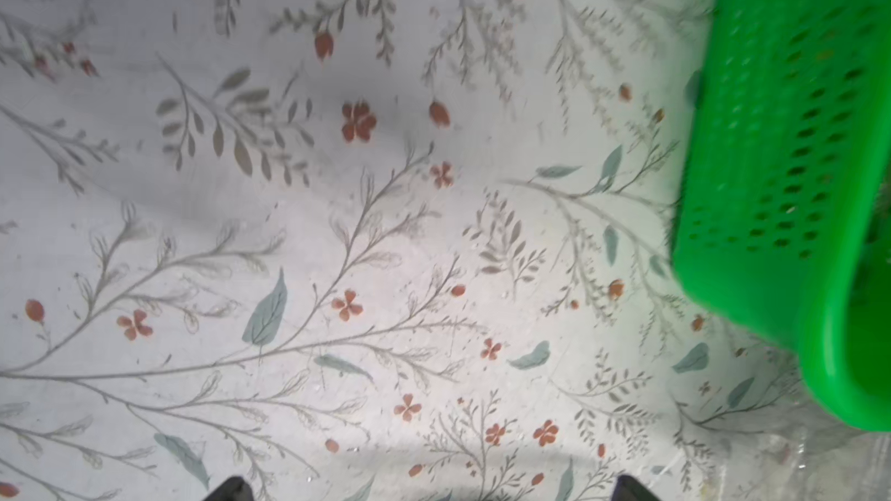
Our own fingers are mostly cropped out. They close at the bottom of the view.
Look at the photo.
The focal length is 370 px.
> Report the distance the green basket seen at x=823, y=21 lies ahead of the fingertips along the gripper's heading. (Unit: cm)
12.6 cm
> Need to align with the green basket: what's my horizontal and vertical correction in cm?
Right 16.9 cm, up 11.1 cm
